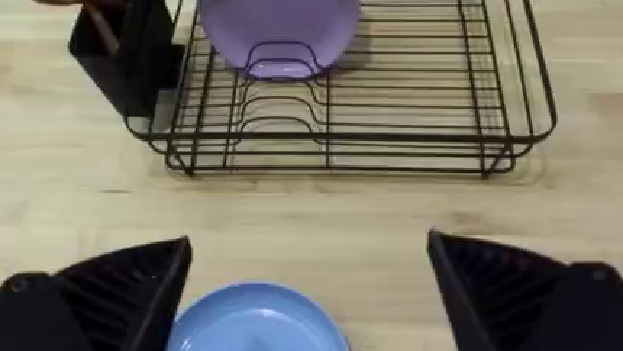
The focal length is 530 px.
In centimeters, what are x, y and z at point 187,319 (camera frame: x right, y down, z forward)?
(-11.4, 13.3, 48.0)

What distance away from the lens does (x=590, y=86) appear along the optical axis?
0.627 m

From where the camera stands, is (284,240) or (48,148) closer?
(284,240)

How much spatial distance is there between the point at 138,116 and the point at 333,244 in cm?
28.0

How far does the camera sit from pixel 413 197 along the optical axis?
0.556 m

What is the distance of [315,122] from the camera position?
60.9 cm

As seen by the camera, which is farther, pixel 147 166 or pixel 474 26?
pixel 474 26

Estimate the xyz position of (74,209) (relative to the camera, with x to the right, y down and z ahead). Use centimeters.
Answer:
(-25.3, 3.6, 56.0)

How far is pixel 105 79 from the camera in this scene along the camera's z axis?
526 mm

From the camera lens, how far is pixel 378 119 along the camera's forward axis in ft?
1.998

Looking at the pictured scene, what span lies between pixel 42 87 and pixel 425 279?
0.508 m

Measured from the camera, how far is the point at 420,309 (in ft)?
1.623

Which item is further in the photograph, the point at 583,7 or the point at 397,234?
the point at 583,7

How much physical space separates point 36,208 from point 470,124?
48.3cm

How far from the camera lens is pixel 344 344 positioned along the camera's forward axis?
456mm

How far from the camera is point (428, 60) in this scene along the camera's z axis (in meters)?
0.652

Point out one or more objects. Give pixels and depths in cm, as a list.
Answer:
- rack [338, 87]: 63.4 cm

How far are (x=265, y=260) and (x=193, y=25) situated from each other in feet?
1.084
